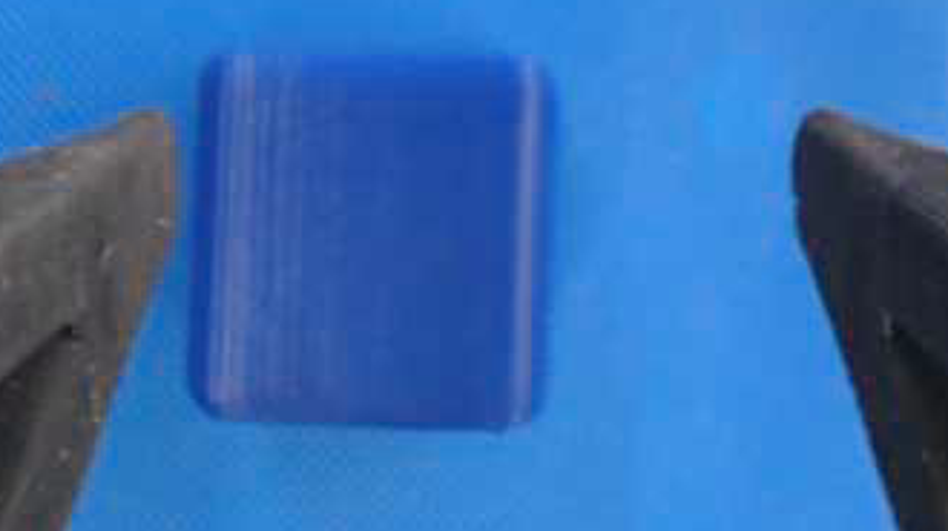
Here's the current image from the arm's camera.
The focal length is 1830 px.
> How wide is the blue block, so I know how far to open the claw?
Approximately 4.0 cm.
